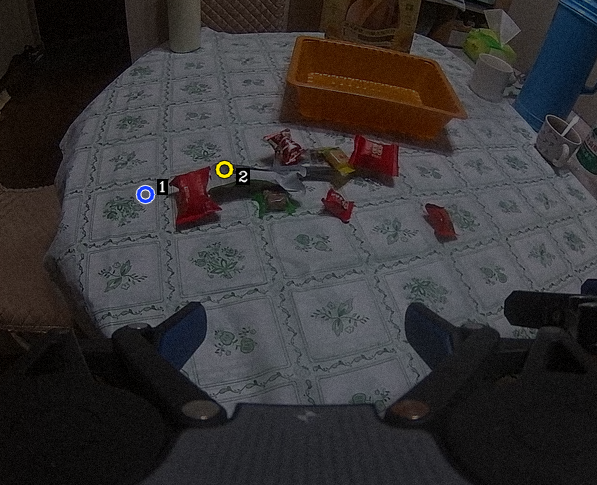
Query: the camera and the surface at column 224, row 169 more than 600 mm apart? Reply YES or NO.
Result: NO.
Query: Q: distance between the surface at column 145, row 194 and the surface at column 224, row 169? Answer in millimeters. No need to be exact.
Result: Approx. 103 mm.
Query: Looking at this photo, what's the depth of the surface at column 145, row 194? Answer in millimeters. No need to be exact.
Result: Approx. 402 mm.
